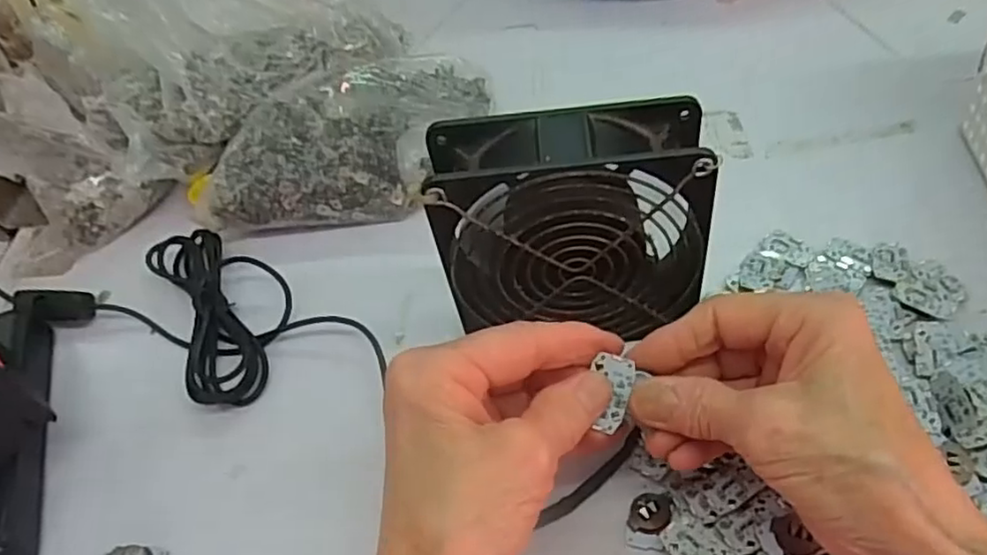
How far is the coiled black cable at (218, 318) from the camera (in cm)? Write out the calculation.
Edges: (200, 228), (254, 402)
True size ≈ 10.3 cm
Size in the image = sqrt((254 - 200)^2 + (402 - 228)^2) = 182 px
Focal length ≈ 650 px
Distance = focal length * true size / size in the image = 650 * 10.3 / 182 = 36.8 cm
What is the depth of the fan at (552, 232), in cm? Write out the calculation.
Edges: (422, 205), (714, 205)
True size ≈ 13.7 cm
Size in the image = 714 - 422 = 292 px
Distance = focal length * true size / size in the image = 650 * 13.7 / 292 = 30.5 cm
